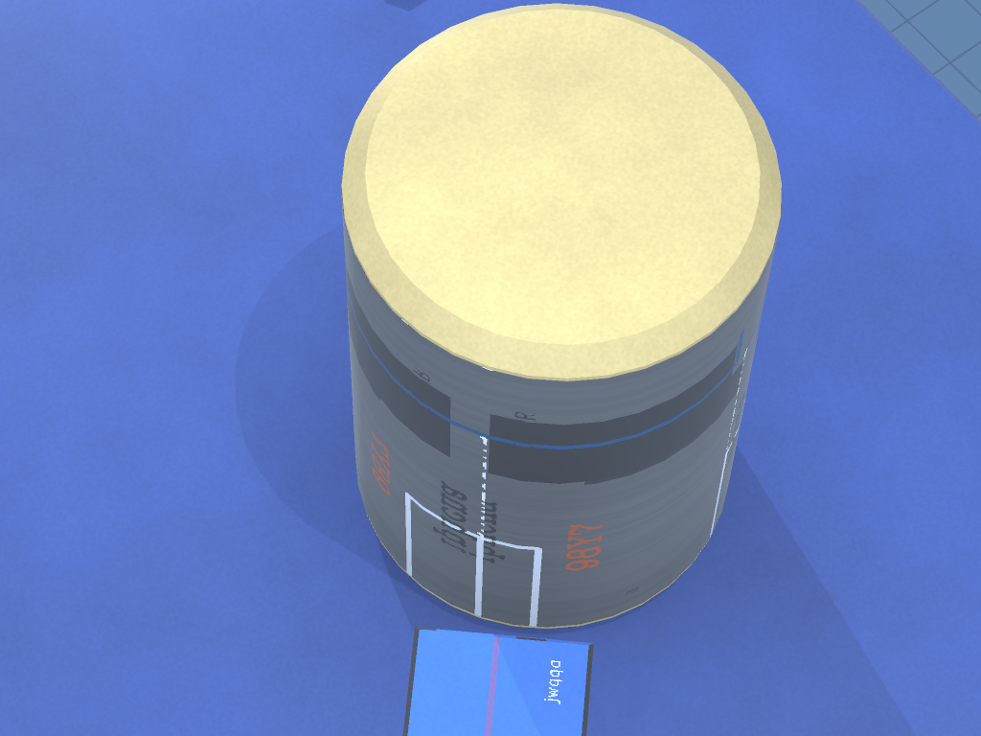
What's the z-distance of the can located at (x=553, y=307) from the camera (m)?
Somewhere near 0.483 m.
Between the can located at (x=553, y=307) and point (x=627, y=162), what's the distance (m)?
0.031 m
Which is nearest the camera out of point (x=858, y=80) and point (x=444, y=167)?
I'd say point (x=444, y=167).
